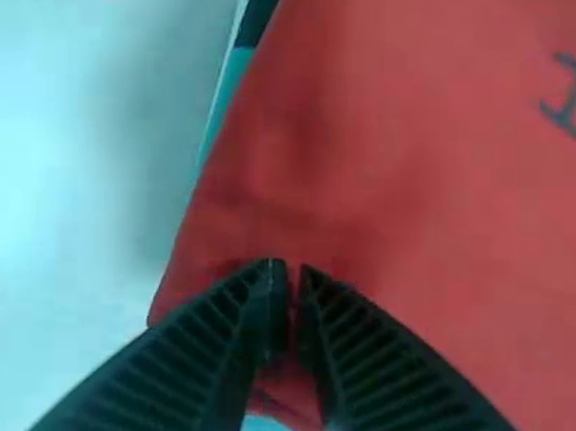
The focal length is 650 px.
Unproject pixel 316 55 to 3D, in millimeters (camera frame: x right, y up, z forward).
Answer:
(6, 36, 143)

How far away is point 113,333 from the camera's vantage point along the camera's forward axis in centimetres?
21.0

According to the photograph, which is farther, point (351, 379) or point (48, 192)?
point (48, 192)

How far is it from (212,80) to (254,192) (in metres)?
0.064

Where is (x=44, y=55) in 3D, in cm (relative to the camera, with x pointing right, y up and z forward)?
(-7.0, 4.6, 19.1)

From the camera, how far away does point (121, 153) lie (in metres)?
0.198

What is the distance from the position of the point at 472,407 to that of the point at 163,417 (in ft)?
0.141

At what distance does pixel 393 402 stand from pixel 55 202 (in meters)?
0.139

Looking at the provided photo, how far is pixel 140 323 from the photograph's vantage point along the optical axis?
0.210 m

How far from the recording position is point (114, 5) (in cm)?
19.0

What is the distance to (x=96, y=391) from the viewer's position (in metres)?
0.096

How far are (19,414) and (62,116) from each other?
0.313ft

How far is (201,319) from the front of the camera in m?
0.114

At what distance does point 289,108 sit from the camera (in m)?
0.145

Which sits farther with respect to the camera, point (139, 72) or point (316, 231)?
point (139, 72)

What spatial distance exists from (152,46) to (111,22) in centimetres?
1.3

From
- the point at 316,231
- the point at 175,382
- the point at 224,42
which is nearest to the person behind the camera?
the point at 175,382

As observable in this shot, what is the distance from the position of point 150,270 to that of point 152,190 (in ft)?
0.083

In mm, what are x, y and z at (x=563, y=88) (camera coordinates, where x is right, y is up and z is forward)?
(70, 32, 161)

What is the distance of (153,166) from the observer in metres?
0.200

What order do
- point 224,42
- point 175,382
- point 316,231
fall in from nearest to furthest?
1. point 175,382
2. point 316,231
3. point 224,42

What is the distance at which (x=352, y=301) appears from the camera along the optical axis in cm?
11.8
